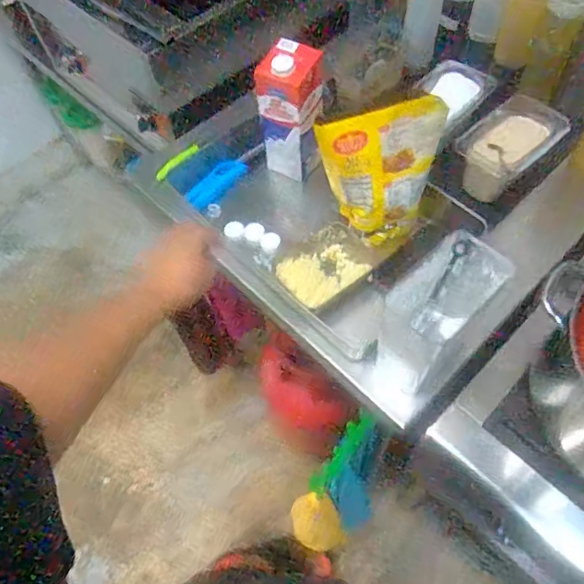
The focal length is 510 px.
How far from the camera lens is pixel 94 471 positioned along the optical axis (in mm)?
1333

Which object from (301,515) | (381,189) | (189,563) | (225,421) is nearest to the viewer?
(381,189)

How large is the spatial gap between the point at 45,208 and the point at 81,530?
1.036 meters

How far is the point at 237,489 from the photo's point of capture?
1.331 m

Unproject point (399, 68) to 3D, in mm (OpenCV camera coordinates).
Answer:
(190, -393, 896)

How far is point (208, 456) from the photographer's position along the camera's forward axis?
137.3 cm

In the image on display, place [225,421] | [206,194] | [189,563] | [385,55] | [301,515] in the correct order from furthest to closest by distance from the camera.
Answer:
[225,421] → [189,563] → [301,515] → [385,55] → [206,194]

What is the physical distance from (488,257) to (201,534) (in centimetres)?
106.5

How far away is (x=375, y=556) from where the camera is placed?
1.208 meters

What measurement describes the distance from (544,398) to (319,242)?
1.228 feet

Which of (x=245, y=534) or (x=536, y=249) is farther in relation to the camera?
(x=245, y=534)

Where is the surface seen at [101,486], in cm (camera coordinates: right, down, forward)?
(-49.6, 50.5, 132.5)

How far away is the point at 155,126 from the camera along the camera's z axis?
39.74 inches

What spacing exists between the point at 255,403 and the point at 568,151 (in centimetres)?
96.5

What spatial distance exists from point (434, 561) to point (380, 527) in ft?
0.449

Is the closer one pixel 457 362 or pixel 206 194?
pixel 457 362

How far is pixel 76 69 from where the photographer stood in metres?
1.152

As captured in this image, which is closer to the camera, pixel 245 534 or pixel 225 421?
pixel 245 534

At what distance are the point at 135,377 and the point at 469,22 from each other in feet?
3.787

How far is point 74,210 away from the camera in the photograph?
174.6cm

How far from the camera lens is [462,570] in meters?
1.138

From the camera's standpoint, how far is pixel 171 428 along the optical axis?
55.13 inches

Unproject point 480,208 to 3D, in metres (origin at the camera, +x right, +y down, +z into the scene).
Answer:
(0.295, -0.131, 0.797)
